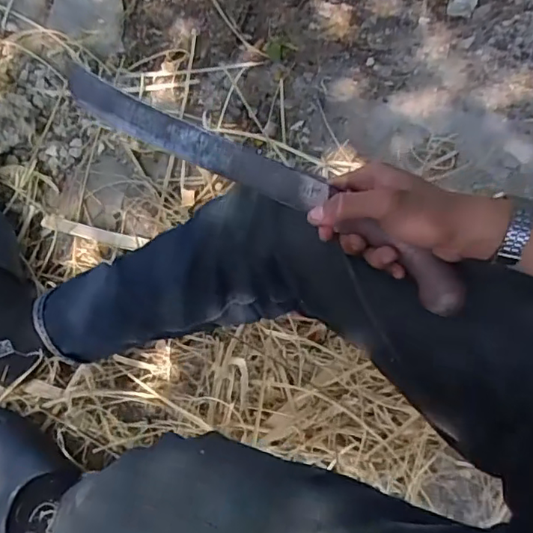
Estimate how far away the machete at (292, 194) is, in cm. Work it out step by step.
Opposite edges: (65, 67), (465, 297)
Actual size ≈ 40.8 cm
Size in pixels = sqrt((465 - 65)^2 + (297 - 67)^2) = 461 px
Focal length ≈ 560 px
Depth = focal length * actual size / size in pixels = 560 * 40.8 / 461 = 49.6 cm
